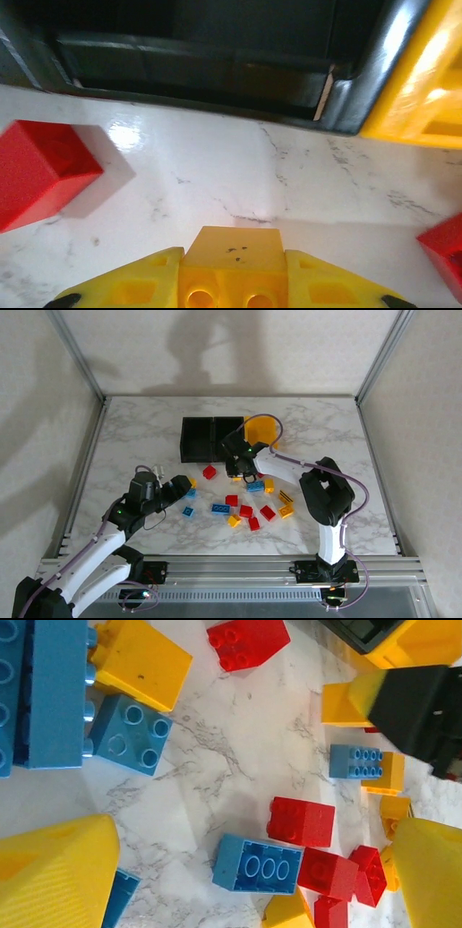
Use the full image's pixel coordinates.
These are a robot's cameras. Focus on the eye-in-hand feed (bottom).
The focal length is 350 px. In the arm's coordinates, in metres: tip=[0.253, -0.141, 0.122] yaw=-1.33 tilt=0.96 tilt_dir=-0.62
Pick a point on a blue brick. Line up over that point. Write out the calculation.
Blue brick: at (258, 864)
Going straight down, the gripper lands at: (88, 791)
Offset right in the picture ≈ 0.099 m
Offset up in the picture ≈ -0.052 m
Picture right, in the arm's axes = (cos(yaw), sin(yaw)) = (cos(-1.33), sin(-1.33)) = (0.238, -0.971)
Picture up, in the arm's axes = (-sin(yaw), cos(yaw)) = (0.971, 0.238)
Move = offset right * picture right + offset up * picture up = 0.099 * (0.238, -0.971) + (-0.052) * (0.971, 0.238) = (-0.027, -0.109) m
Target = tip + move = (0.253, -0.141) + (-0.027, -0.109) = (0.226, -0.250) m
Distance to move = sqrt((-0.027)^2 + (-0.109)^2) = 0.112 m
Lined up before the move (within 0.02 m)? 0.112 >= 0.02, so no
